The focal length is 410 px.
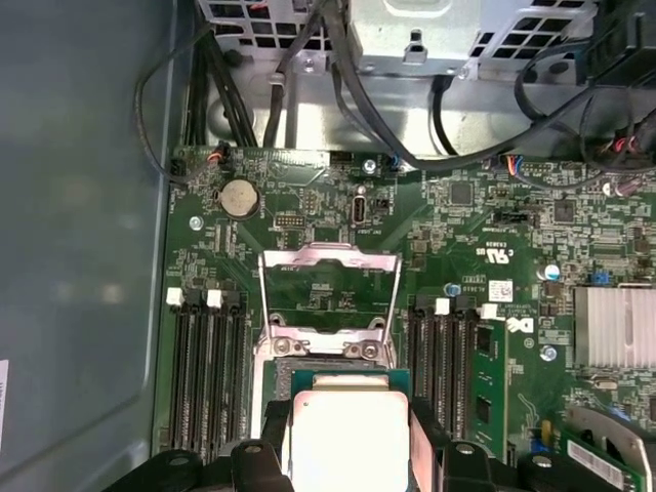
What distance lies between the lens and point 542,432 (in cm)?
21.1

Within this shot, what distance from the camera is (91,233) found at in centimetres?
15.8

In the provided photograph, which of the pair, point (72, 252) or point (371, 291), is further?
point (371, 291)

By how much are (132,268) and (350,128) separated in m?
0.143

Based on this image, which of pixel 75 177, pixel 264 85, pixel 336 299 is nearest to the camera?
pixel 75 177

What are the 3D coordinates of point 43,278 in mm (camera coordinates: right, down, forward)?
(-92, 9, 131)

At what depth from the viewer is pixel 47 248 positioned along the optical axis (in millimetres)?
133

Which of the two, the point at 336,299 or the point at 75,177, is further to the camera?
the point at 336,299

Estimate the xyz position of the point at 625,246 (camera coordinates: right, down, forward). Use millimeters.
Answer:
(167, -2, 224)

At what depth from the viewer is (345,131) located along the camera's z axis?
24.4 centimetres

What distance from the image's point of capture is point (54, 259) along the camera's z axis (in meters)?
0.136

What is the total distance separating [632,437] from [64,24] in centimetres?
25.4

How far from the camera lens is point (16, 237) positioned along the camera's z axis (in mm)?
118

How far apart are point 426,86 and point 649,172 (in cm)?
13.5

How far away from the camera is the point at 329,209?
226 mm

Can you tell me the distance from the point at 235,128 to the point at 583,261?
21.2cm

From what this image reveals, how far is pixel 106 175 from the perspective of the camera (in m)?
0.166
